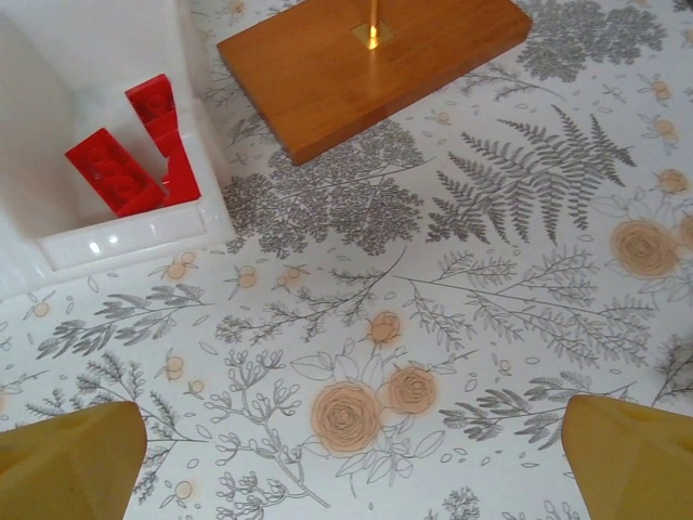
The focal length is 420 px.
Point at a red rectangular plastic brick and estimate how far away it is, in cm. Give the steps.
Location: (114, 173)
Edge pixels: (98, 192), (133, 160)
Size in the image = sqrt((133 - 98)^2 + (192 - 160)^2) = 47 px
True size ≈ 3.0 cm
Depth = focal length * true size / size in the image = 420 * 3.0 / 47 = 26.8 cm
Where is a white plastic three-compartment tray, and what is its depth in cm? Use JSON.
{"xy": [73, 54], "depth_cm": 29.7}
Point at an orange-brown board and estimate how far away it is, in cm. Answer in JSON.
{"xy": [316, 83], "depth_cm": 30.3}
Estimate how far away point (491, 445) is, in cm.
23.3
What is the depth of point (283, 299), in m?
0.267
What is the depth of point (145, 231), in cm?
24.2
